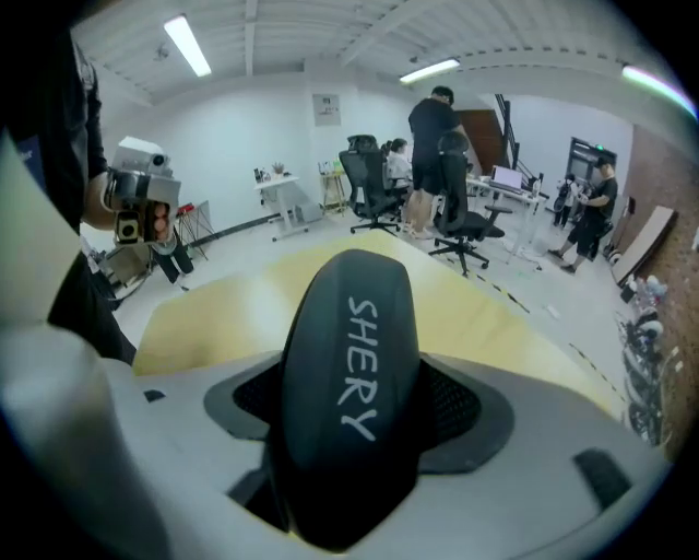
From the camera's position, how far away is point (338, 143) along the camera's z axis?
8.284 feet

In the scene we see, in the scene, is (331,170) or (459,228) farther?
(331,170)

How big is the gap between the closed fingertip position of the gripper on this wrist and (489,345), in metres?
0.207

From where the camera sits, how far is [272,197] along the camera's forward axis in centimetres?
262.4

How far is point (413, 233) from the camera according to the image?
6.651 feet

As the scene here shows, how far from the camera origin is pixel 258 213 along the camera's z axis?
2.670 metres

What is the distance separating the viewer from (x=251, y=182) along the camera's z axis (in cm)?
234.2

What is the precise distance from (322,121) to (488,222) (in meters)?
2.973

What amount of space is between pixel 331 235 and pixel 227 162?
2.164 meters

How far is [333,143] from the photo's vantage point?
8.185 ft

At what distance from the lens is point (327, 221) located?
2.623 m

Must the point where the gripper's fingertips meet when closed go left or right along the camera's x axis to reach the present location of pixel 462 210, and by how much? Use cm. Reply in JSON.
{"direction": "right", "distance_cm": 86.2}

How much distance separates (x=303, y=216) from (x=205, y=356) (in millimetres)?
2710

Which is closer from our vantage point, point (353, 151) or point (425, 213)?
point (353, 151)

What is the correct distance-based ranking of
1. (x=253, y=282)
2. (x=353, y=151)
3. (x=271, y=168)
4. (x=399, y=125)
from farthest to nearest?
(x=399, y=125)
(x=271, y=168)
(x=353, y=151)
(x=253, y=282)

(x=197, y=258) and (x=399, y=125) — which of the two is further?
(x=399, y=125)

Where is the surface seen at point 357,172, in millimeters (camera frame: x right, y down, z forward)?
(75, -1015, 1470)

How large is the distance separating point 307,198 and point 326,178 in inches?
19.69

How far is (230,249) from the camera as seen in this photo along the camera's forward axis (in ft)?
7.098

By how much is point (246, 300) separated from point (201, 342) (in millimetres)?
103

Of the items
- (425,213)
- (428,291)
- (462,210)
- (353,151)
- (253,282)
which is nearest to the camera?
(428,291)

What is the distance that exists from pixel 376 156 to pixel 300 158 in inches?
74.00

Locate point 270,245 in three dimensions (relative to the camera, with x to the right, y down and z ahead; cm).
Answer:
(-109.1, -41.3, 211.8)

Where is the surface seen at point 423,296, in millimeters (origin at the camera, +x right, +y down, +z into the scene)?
(116, 34, 249)

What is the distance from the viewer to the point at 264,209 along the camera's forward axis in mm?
2690

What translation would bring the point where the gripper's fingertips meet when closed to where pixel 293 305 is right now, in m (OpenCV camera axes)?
(-0.083, -0.006, 0.145)

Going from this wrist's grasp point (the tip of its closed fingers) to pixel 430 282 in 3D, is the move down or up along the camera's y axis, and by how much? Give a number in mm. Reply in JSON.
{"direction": "up", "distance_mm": 41}
